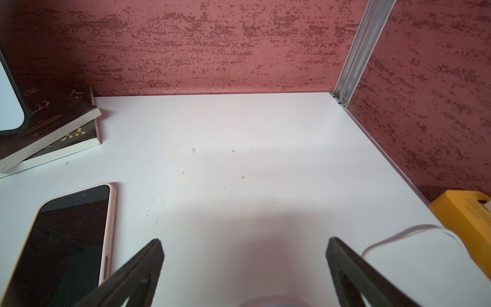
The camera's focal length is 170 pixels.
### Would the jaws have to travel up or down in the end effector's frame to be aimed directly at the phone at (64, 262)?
down

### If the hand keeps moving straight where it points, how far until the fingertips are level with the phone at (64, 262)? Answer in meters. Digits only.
0.041

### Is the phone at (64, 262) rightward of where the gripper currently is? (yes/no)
no

